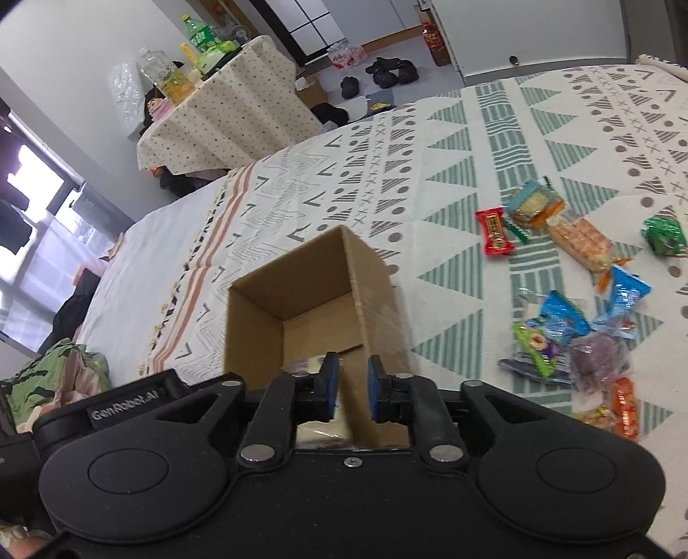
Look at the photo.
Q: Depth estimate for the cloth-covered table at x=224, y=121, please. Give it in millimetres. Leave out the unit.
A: 780
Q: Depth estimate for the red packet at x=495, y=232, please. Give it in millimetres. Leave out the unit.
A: 316
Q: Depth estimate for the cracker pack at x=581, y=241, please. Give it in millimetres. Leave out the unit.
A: 248
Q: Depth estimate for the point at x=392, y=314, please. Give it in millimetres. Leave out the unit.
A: 285
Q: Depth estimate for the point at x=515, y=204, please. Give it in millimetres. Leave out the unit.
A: 316
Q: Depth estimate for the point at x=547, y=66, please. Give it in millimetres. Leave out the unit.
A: 1034
